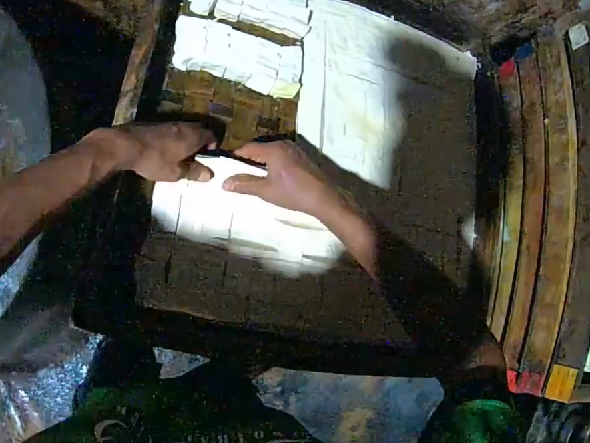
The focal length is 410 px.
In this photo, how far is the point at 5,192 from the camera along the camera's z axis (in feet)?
0.90

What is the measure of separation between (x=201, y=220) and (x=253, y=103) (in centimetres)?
18.8

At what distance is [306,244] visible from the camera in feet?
1.80

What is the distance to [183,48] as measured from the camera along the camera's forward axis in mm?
513

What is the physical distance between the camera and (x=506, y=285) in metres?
0.70

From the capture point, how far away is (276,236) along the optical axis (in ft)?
1.76

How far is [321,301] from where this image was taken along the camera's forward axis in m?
0.55

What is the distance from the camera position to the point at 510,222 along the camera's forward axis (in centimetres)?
71.7

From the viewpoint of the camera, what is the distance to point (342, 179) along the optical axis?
594mm

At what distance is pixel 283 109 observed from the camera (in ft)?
1.92

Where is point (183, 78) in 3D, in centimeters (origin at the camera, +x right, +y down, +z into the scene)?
(-14.8, -19.8, 53.0)

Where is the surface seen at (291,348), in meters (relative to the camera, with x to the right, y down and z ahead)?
(0.002, 0.166, 0.529)

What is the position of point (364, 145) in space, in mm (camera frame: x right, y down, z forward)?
(106, -109, 601)

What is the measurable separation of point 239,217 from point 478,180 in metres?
0.46
